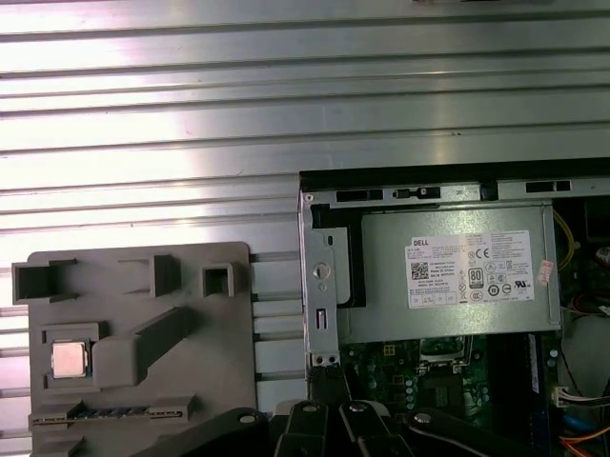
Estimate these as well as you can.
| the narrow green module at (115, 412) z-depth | 35.4 cm |
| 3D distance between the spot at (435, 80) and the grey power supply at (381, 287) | 27.2 cm |
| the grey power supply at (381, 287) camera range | 22.5 cm |
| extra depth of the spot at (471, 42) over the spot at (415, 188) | 17.9 cm |
